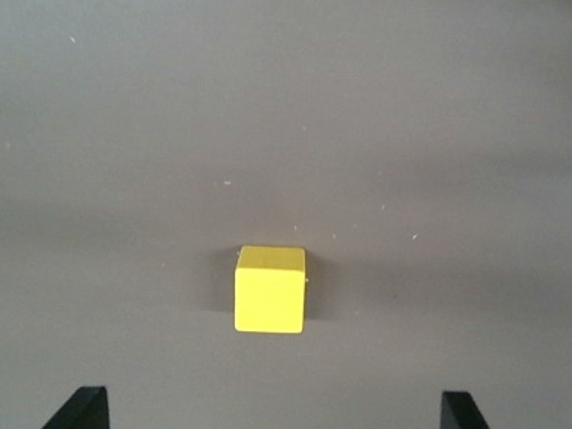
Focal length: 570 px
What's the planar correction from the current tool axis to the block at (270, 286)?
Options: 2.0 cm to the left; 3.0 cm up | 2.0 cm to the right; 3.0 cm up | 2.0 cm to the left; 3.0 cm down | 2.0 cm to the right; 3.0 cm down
2.0 cm to the left; 3.0 cm down
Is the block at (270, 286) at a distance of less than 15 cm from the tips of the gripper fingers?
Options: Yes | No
No
